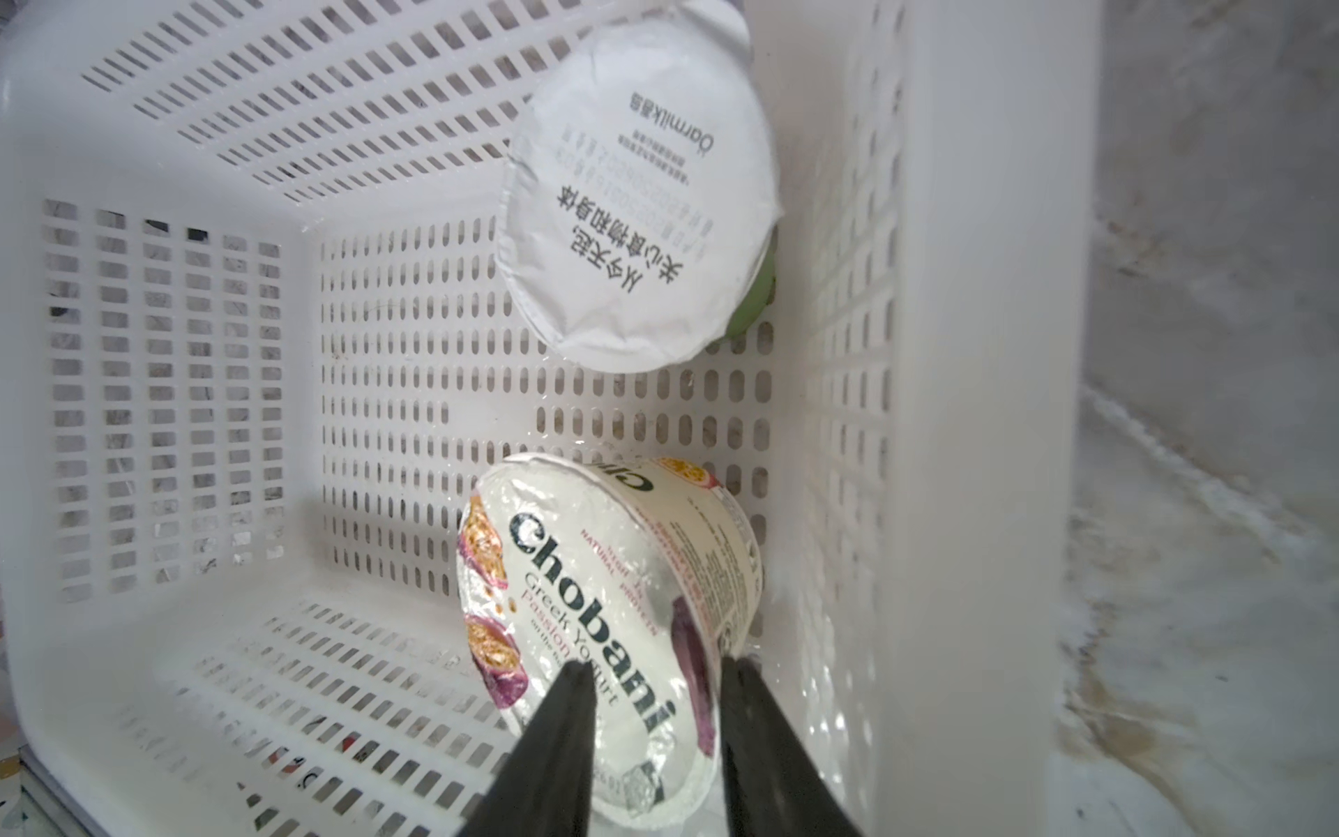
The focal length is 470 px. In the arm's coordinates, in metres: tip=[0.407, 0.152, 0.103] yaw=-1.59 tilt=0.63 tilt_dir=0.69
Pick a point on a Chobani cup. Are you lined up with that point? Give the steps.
Chobani cup: at (607, 559)
Going straight down, the gripper lands at: (684, 659)
Gap right in the picture ≈ -0.019 m
Gap up in the picture ≈ 0.019 m
Picture right, in the arm's axes = (cos(yaw), sin(yaw)) = (cos(-1.59), sin(-1.59)) = (-0.019, -1.000)
Picture up, in the arm's axes = (-sin(yaw), cos(yaw)) = (1.000, -0.019)
Move = gap right * picture right + gap up * picture up = -0.019 * (-0.019, -1.000) + 0.019 * (1.000, -0.019) = (0.019, 0.019) m
Target = tip + move = (0.407, 0.152) + (0.019, 0.019) = (0.426, 0.171) m
Length of the move = sqrt(0.019^2 + 0.019^2) = 0.027 m
Lined up (within 0.02 m)? 0.027 >= 0.02, so no
